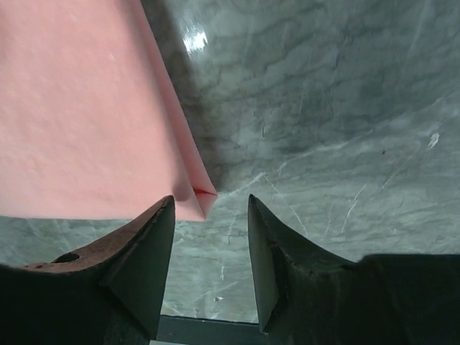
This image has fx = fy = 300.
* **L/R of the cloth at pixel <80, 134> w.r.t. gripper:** Left.
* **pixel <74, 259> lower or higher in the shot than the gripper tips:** Lower.
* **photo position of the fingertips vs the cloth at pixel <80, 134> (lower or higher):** Lower.
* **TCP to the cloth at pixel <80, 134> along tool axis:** 2 cm.
